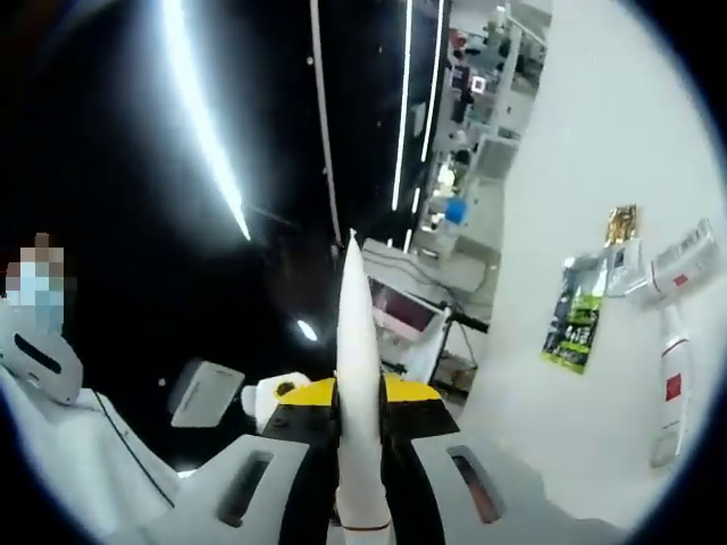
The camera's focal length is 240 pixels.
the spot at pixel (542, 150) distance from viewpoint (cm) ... 49.0
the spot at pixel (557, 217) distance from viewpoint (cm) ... 35.7
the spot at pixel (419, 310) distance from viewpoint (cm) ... 66.3
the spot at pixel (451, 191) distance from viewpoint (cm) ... 493.0
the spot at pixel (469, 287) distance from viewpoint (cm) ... 359.2
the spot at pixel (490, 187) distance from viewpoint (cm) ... 207.6
